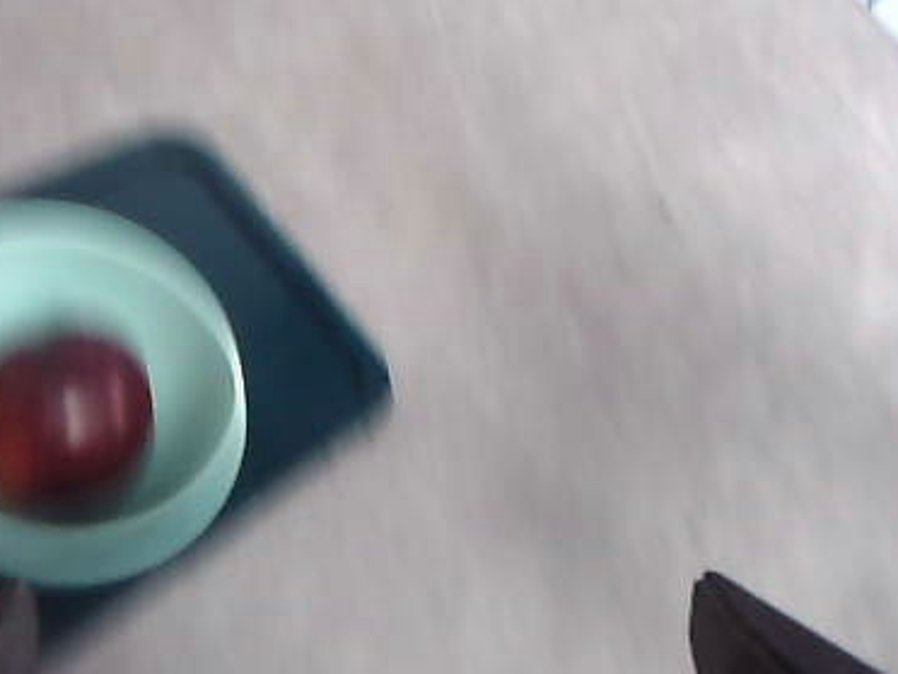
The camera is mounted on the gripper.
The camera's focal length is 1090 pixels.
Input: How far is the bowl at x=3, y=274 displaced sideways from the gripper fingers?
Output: 0.131 m to the left.
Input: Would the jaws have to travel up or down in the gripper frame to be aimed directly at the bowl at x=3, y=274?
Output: Down.
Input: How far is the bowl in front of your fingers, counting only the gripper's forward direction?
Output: 0.272 m.
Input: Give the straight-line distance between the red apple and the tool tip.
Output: 0.256 m.
